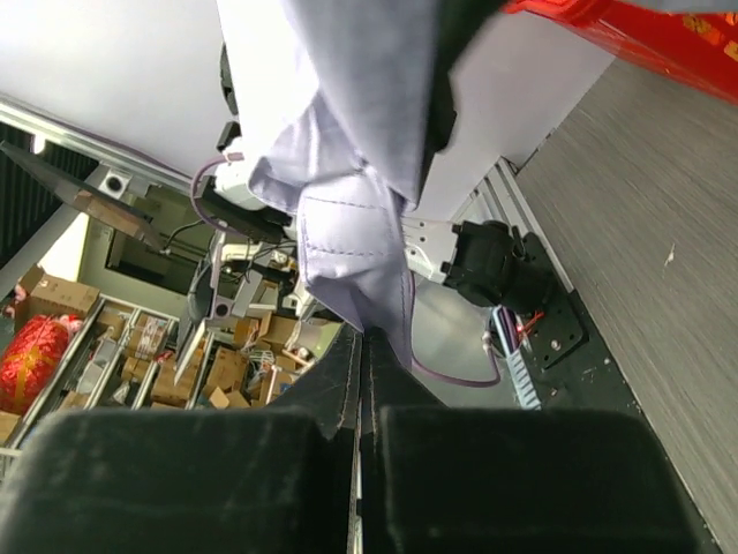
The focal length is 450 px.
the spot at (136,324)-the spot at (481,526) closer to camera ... spot at (481,526)
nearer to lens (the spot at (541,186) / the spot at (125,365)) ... spot at (541,186)
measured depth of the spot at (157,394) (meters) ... 3.82
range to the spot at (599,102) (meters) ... 0.61
